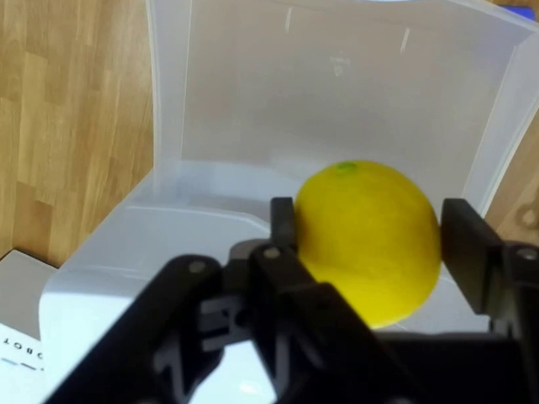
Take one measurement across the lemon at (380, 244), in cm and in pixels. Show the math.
Physical size ≈ 5.5 cm
Opposite edges: (306, 181), (432, 289)
Apparent size = √((432 − 306)² + (289 − 181)²) = 166 px
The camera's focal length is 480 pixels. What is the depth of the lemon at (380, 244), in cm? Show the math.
Depth = focal length × physical size / apparent size = 480 × 5.5 / 166 = 15.9 cm
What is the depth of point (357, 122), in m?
0.365
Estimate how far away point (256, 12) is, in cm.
33.9
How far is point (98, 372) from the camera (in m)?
0.084
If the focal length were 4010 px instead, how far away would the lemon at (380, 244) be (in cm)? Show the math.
Depth = focal length × physical size / apparent size = 4010 × 5.5 / 166 = 132.9 cm
